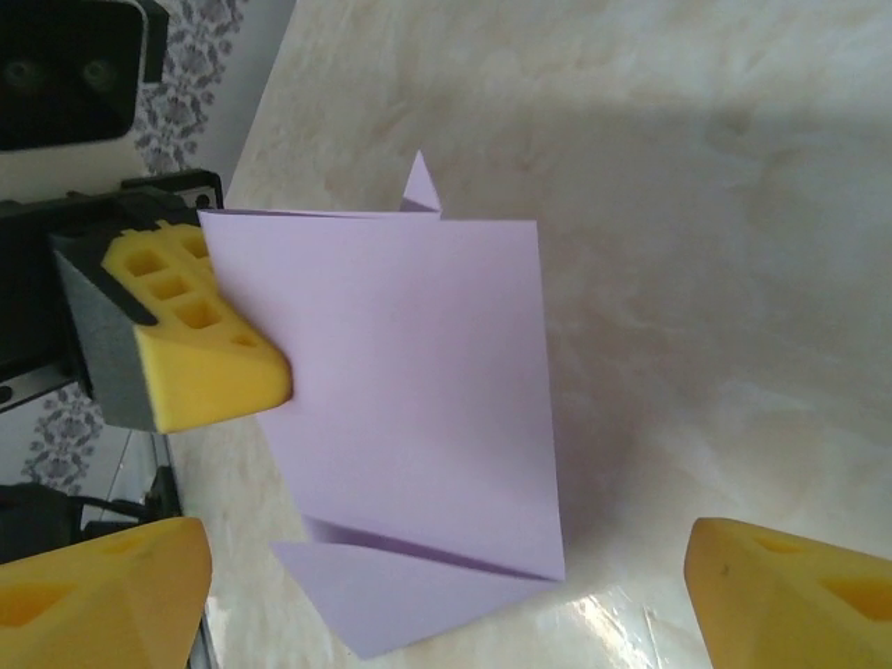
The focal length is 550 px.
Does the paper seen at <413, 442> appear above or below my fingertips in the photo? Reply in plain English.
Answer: In the photo, the paper seen at <413, 442> is above the fingertips.
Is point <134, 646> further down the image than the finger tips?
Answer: Yes.
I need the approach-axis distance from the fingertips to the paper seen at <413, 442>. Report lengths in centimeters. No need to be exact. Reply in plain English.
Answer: Along the gripper's pointing direction, the paper seen at <413, 442> lies ahead of the fingertips by 4 centimeters.
